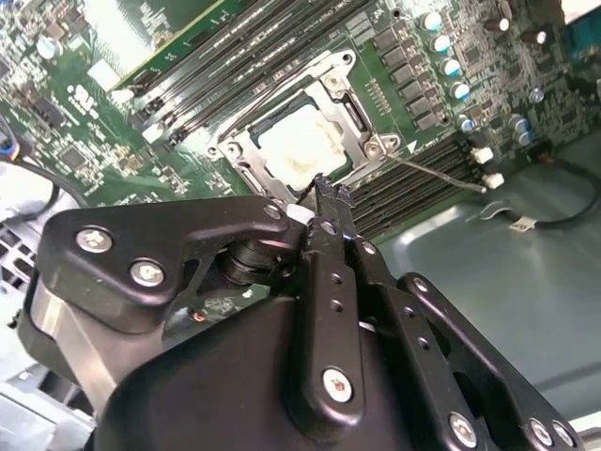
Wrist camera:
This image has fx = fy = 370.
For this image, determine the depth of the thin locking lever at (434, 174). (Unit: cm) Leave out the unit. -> 23.5
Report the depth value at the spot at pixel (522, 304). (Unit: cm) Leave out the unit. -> 17.7
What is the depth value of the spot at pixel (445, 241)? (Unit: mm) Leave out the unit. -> 238
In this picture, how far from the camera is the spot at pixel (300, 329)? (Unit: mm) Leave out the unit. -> 75
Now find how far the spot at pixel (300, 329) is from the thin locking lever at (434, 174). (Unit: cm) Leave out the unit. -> 18.9
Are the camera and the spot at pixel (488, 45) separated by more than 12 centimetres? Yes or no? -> Yes.
